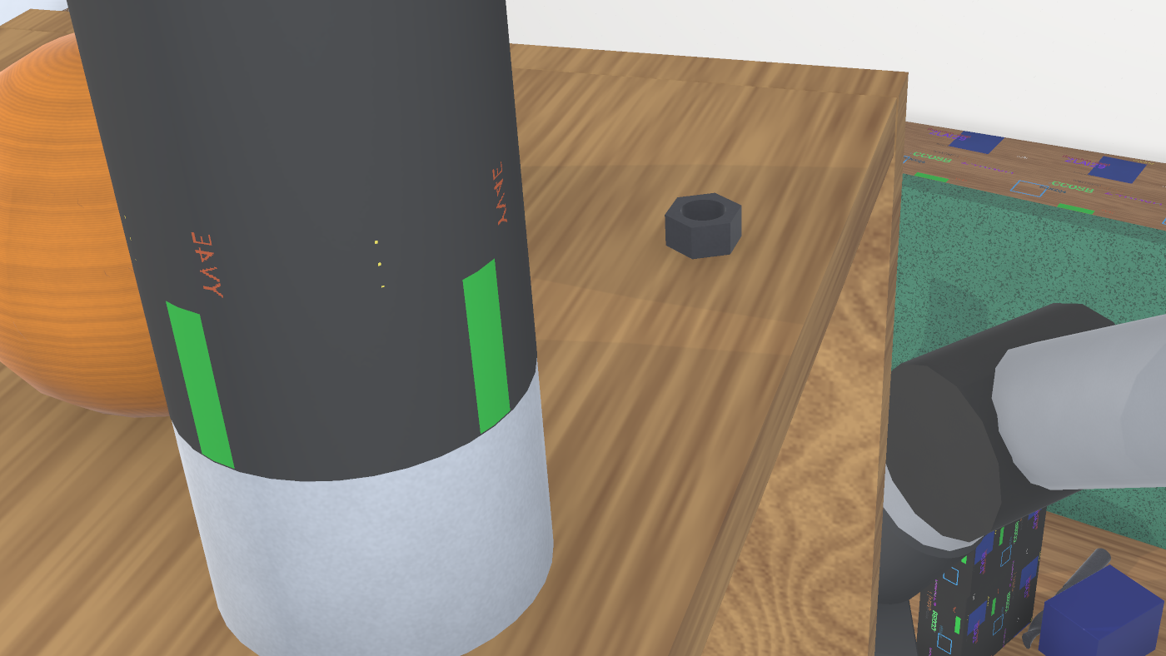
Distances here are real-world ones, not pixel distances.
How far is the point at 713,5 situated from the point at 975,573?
3051 mm

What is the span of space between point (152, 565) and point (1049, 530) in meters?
0.99

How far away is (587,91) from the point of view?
1.449 ft

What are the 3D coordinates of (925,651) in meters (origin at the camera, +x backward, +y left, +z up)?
(-1.037, -0.236, -0.223)

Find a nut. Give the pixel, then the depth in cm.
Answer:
[703, 226], 34.9 cm

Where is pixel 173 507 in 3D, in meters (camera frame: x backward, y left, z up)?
(-0.284, 0.077, -0.034)

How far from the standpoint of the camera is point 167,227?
0.673ft

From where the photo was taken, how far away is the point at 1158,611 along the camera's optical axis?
1021 millimetres

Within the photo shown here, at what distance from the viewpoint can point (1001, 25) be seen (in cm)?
350.6

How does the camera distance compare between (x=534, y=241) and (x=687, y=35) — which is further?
(x=687, y=35)

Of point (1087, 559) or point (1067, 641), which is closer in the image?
point (1067, 641)

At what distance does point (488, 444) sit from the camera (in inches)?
9.11

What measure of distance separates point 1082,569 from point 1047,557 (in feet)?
0.12

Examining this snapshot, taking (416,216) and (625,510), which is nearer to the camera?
(416,216)

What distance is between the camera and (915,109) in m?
3.72

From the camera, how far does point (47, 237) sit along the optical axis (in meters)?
0.26

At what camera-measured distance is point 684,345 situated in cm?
32.2

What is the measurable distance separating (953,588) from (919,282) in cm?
25.6
